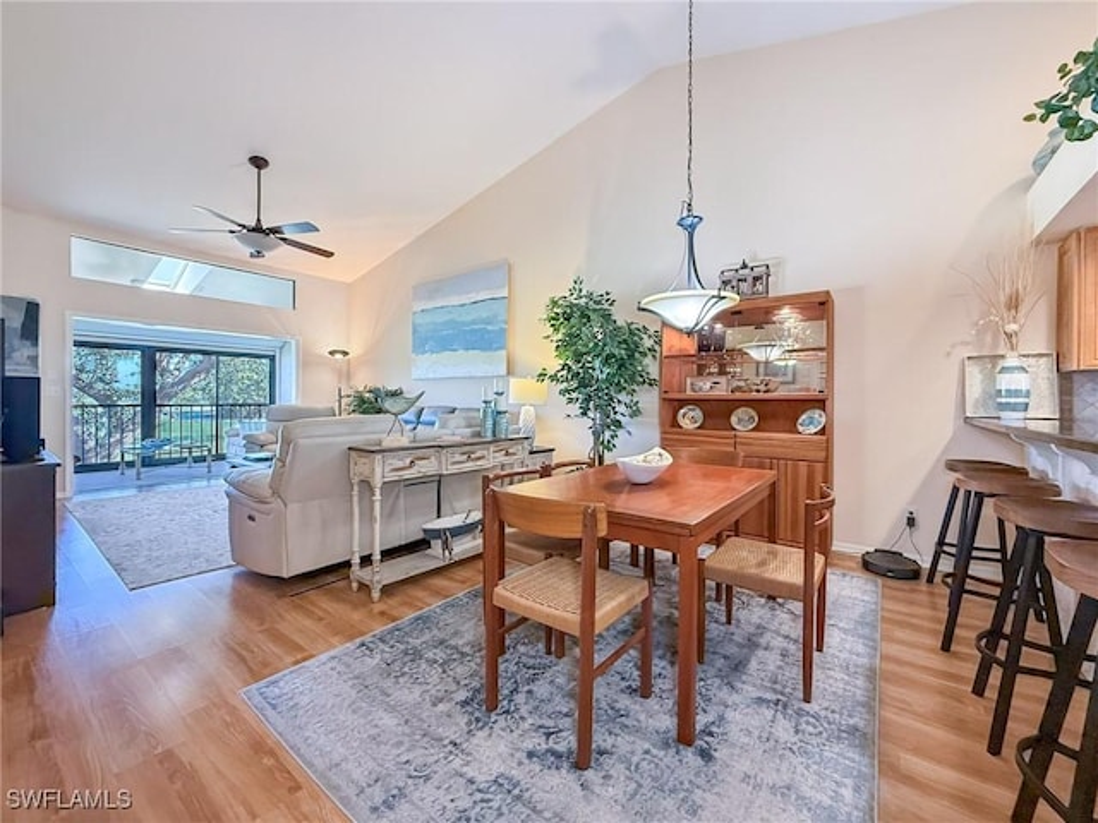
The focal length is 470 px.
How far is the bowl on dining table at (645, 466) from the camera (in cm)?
214.5
